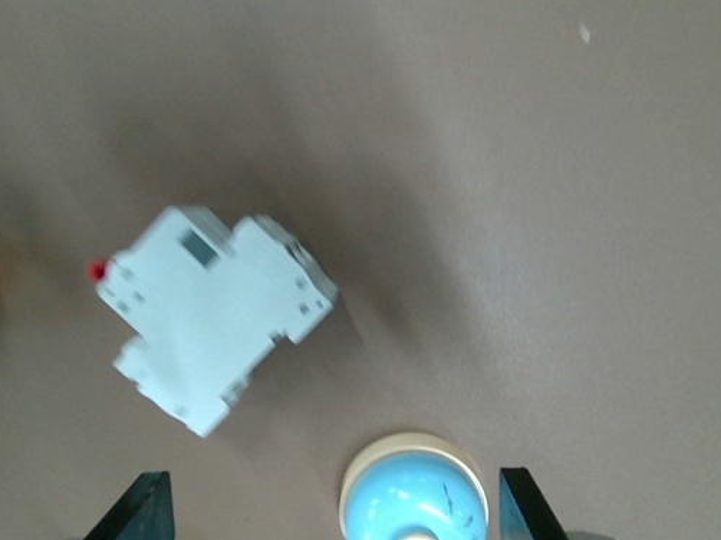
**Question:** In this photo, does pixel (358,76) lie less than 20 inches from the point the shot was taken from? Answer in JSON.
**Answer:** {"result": true}

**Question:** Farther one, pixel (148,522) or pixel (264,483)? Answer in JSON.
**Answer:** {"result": "pixel (264,483)"}

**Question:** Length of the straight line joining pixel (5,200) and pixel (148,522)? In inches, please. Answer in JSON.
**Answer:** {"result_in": 6.6}

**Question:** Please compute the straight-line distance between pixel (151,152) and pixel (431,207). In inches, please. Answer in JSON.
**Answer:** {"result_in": 4.6}

